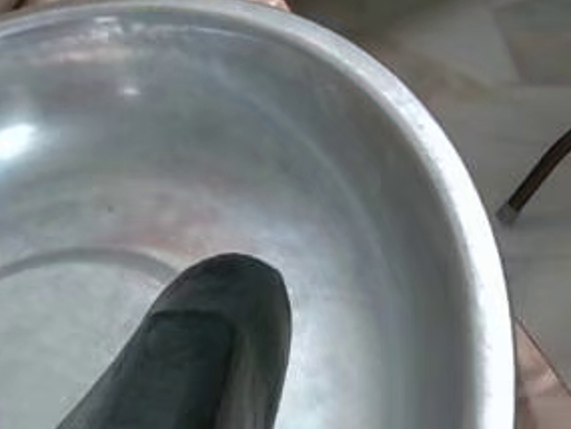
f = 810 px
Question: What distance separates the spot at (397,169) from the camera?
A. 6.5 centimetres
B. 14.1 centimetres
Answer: B.

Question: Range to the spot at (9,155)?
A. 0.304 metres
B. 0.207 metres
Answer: B.

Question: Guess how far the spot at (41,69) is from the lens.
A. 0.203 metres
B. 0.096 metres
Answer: A.

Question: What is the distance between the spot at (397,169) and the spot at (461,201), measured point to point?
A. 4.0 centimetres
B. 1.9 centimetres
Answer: B.

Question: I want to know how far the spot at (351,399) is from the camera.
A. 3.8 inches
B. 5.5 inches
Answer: B.

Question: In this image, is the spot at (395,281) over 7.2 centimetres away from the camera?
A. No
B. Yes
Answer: B.

